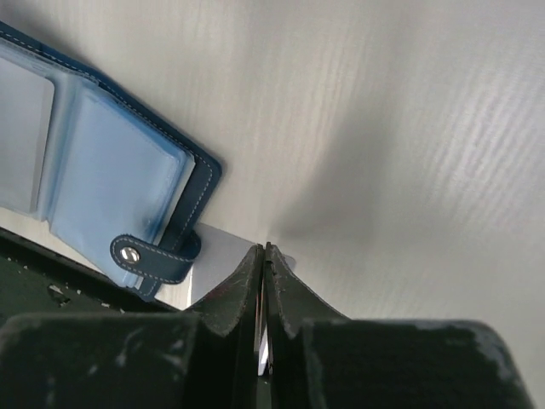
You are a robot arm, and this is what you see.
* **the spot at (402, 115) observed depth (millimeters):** 119
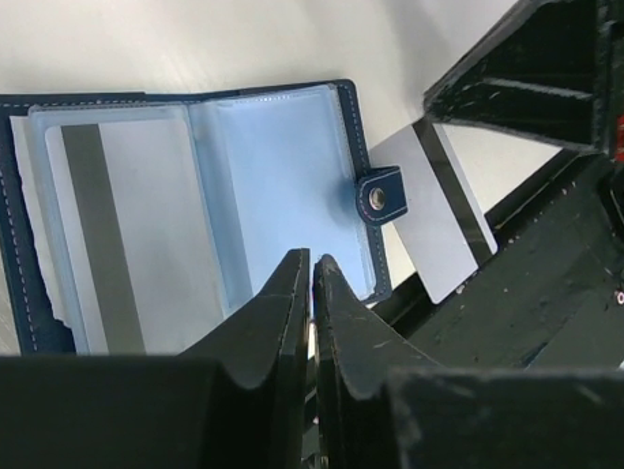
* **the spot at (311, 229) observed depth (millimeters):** 226
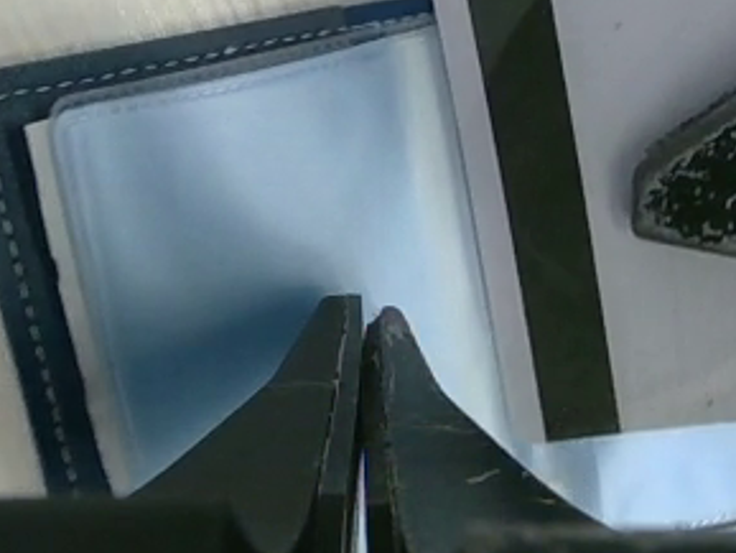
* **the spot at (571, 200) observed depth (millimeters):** 158
